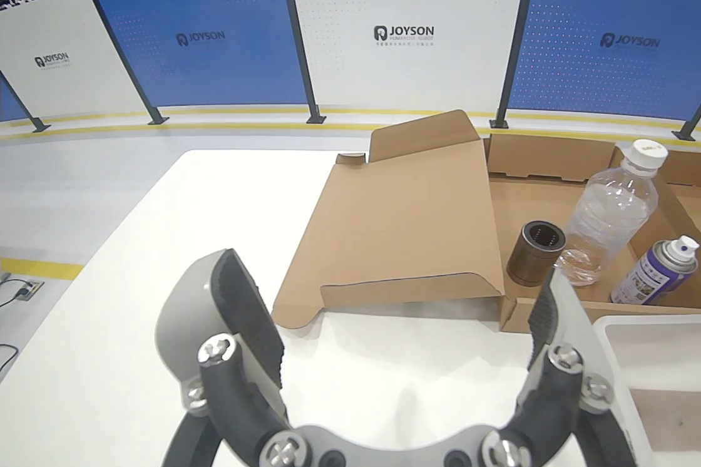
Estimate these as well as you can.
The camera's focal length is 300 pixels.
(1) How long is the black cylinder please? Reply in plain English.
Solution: Maybe 83 millimetres.
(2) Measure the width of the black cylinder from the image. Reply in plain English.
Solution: That'd be about 47 millimetres.
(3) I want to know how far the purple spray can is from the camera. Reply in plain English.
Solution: It's 290 millimetres away.
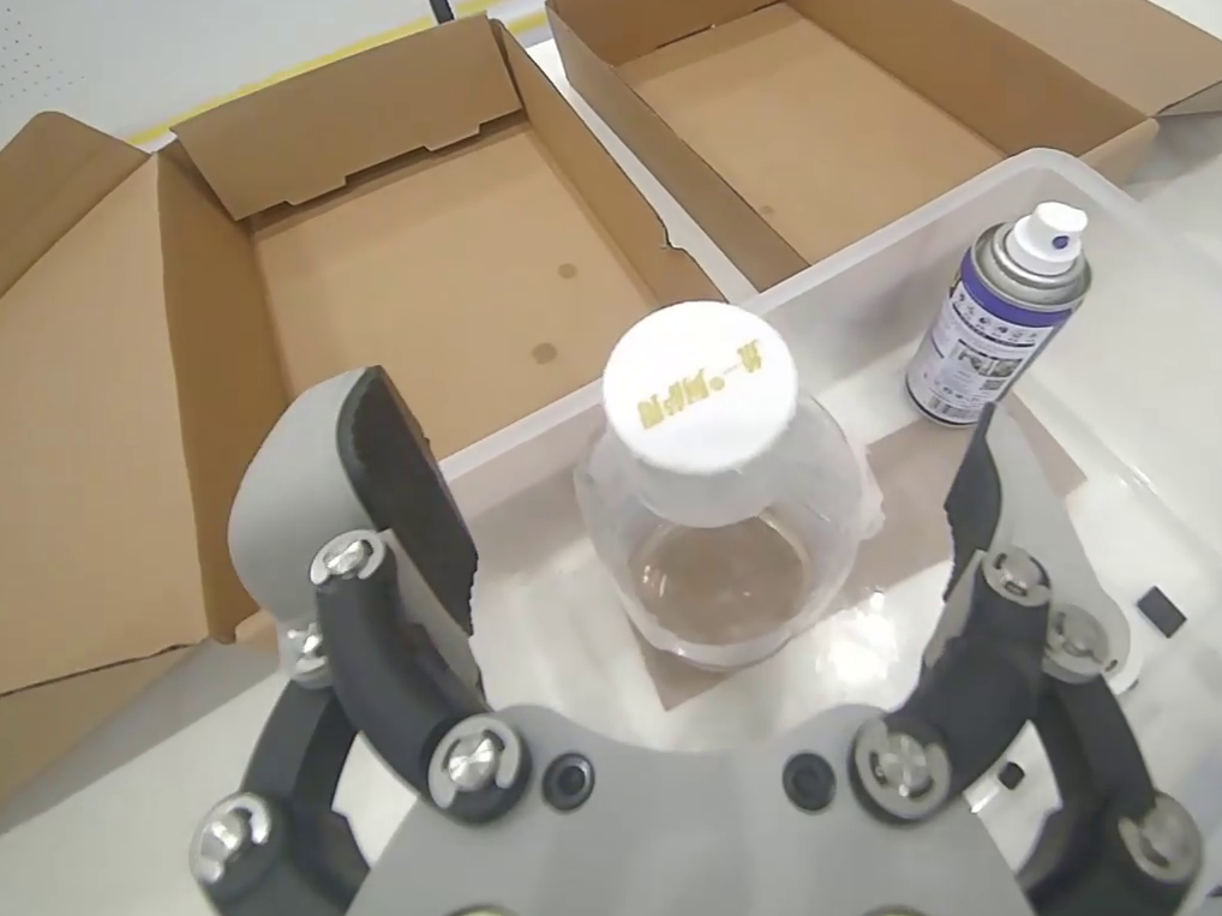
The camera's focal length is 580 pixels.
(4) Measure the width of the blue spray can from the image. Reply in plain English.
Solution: That'd be about 41 millimetres.
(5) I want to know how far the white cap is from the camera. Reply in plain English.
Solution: It's 81 millimetres away.
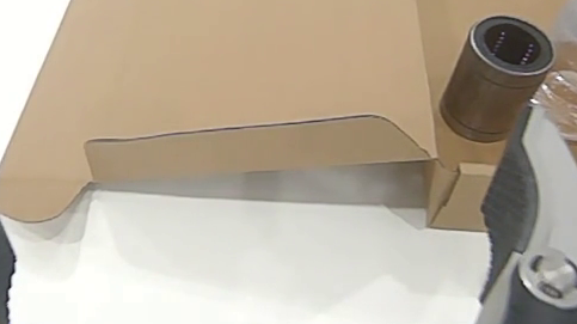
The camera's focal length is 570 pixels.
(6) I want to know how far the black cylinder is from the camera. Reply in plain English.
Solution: It's 334 millimetres away.
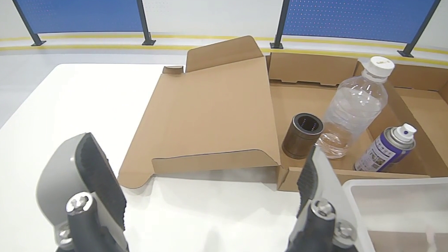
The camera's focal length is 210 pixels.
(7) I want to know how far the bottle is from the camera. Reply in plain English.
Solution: It's 297 millimetres away.
